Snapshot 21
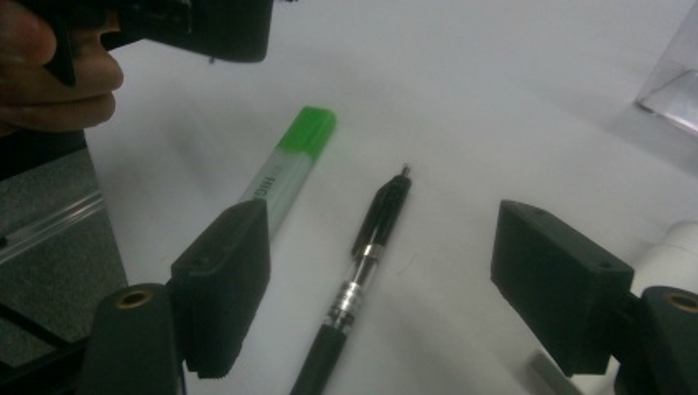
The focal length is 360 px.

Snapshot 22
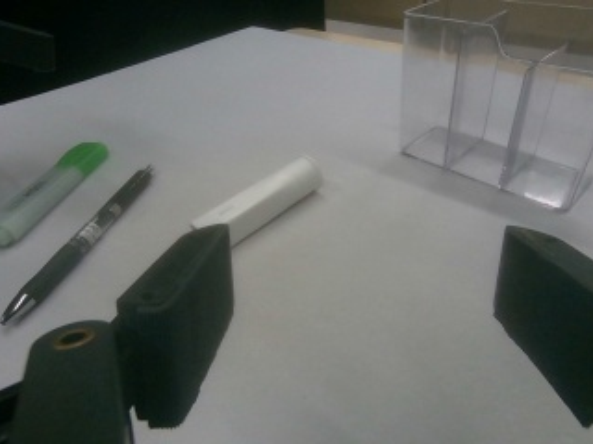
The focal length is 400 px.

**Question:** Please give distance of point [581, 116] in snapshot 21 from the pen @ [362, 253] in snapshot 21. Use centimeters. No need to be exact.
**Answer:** The distance of point [581, 116] in snapshot 21 from the pen @ [362, 253] in snapshot 21 is about 16 cm.

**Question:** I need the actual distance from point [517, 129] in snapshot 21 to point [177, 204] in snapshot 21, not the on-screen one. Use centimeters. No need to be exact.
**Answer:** Point [517, 129] in snapshot 21 and point [177, 204] in snapshot 21 sit about 21 cm from each other.

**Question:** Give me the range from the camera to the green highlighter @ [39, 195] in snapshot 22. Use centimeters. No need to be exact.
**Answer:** The green highlighter @ [39, 195] in snapshot 22 appears at a camera distance of 30 cm.

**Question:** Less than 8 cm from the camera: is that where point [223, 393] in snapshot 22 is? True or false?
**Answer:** false

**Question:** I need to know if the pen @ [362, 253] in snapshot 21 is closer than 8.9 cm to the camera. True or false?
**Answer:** false

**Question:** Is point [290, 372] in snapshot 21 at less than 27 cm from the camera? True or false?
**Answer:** true

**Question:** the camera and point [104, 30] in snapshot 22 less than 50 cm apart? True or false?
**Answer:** false

